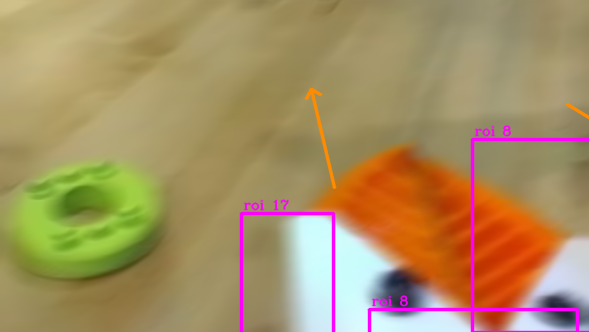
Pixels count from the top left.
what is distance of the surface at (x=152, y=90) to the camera It's roughly 526mm from the lens.
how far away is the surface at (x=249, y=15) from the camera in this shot I'd say 653mm.
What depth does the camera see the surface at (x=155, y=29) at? 613mm or so.
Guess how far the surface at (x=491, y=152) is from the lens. 494mm or so.
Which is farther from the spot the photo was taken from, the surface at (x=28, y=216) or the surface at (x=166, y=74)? I'd go with the surface at (x=166, y=74).
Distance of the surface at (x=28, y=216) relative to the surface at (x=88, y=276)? Approximately 52mm.
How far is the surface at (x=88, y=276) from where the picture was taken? About 360mm from the camera.
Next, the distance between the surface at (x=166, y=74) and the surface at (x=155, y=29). Around 88mm, point to point.
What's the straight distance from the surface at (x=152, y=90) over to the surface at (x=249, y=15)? I get 175mm.
